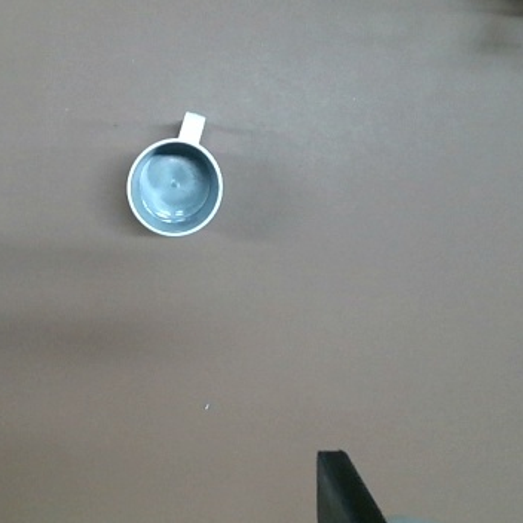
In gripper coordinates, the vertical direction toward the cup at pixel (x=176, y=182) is up.
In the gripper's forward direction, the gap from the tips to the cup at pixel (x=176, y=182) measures 399 millimeters.
